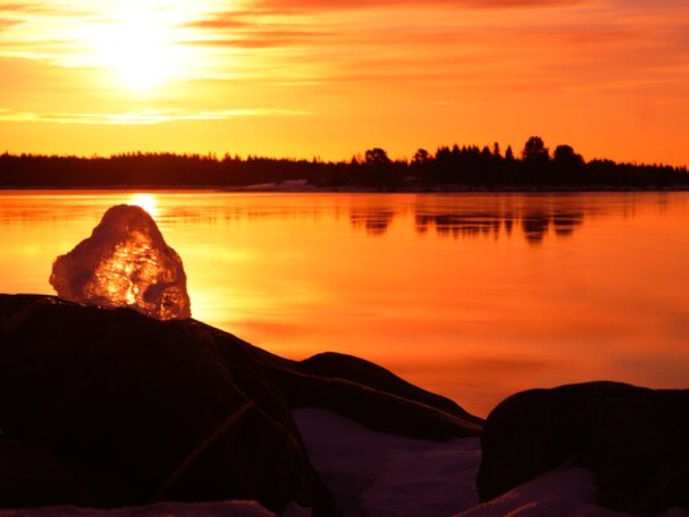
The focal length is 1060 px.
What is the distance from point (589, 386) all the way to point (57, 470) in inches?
127

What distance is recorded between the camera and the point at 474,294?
23247 millimetres

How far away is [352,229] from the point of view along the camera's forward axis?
165ft

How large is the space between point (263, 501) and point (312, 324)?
12.4 metres

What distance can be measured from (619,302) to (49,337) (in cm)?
1714

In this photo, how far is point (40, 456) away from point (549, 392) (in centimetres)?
314

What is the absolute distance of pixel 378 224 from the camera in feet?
179

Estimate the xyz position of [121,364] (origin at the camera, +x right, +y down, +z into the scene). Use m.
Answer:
(-1.37, 0.65, 6.55)

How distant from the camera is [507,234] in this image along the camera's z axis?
4353cm

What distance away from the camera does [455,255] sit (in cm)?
3323

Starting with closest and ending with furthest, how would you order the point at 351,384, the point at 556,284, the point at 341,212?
the point at 351,384, the point at 556,284, the point at 341,212

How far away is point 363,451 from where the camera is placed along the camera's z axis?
843 centimetres

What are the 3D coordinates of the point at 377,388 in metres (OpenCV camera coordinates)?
(0.33, 1.28, 10.47)

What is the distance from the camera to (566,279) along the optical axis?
26.5 meters

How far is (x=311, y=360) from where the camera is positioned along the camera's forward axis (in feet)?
35.2

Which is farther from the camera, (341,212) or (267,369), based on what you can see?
(341,212)

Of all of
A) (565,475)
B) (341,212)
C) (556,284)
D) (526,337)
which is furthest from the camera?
(341,212)

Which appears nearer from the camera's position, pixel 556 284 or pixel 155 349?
pixel 155 349

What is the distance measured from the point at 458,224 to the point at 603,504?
157 ft

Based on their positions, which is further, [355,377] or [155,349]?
[355,377]

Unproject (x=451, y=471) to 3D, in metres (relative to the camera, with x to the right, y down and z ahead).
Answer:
(0.78, 1.56, 7.75)

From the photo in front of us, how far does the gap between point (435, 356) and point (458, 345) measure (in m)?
1.02

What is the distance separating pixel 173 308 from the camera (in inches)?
484
